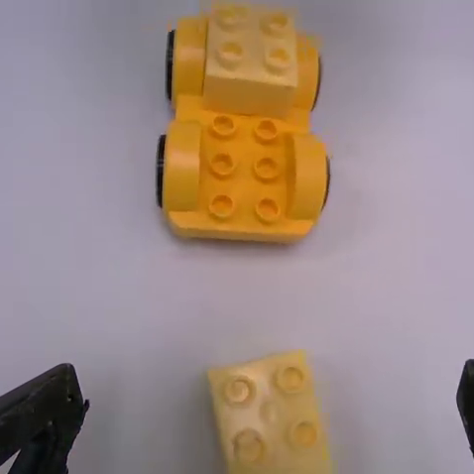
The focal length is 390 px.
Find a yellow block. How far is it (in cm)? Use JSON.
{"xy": [265, 402], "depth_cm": 11.9}
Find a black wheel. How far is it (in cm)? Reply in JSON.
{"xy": [162, 139], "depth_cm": 13.1}
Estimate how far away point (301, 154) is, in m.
0.134
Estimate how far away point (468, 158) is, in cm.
19.0
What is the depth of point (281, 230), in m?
0.137
